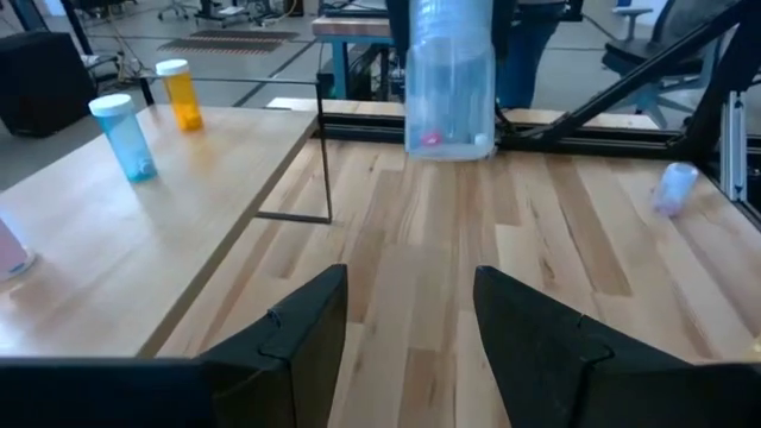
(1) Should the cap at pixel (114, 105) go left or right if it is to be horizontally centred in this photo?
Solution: Right.
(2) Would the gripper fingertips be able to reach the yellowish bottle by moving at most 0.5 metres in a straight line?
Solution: Yes.
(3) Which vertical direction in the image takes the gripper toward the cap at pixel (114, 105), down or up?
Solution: Up.
